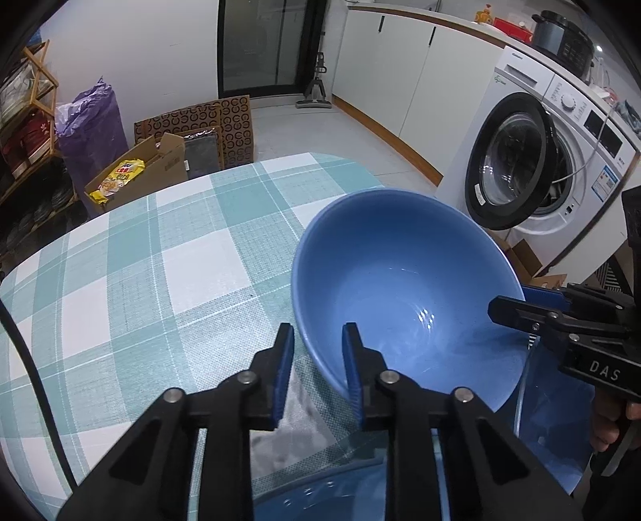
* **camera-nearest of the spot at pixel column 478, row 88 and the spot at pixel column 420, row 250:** the spot at pixel column 420, row 250
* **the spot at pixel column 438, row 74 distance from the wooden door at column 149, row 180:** can't see any wooden door
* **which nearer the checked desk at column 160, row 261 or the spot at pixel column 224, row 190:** the checked desk at column 160, row 261
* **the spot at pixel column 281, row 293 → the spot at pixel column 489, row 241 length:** 18.1 centimeters
